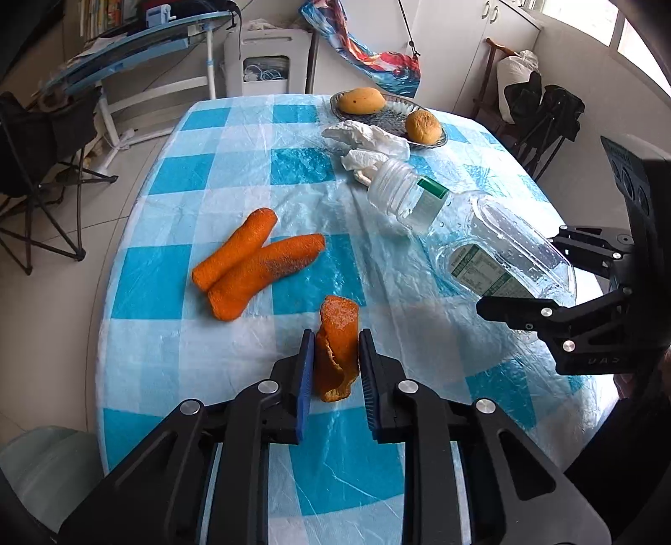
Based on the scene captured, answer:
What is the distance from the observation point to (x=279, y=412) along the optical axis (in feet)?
0.230

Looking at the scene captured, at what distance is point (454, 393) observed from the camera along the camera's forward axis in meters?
0.129

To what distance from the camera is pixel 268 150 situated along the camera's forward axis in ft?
0.729

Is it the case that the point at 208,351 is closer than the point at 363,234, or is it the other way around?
the point at 208,351

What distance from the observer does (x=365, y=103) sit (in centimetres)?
26.6

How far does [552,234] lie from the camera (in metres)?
0.228

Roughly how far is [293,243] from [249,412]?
102 millimetres

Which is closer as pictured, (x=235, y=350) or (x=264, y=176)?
(x=235, y=350)

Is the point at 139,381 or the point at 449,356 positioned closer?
the point at 139,381

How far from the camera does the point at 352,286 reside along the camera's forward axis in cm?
15.9

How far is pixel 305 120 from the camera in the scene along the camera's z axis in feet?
0.858

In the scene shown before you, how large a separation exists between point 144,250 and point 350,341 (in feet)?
0.501

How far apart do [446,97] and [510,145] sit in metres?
0.418

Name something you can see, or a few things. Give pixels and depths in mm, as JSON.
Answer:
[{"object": "checked tablecloth", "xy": [235, 168], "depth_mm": 203}, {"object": "orange peel", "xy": [338, 348], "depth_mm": 112}]

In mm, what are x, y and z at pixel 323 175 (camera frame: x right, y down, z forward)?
(-9, -83, 211)

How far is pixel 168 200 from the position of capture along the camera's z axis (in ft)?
0.569

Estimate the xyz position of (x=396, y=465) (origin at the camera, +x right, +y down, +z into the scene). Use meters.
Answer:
(0.032, 0.100, 0.103)

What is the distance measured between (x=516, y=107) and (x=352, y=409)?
4.117ft
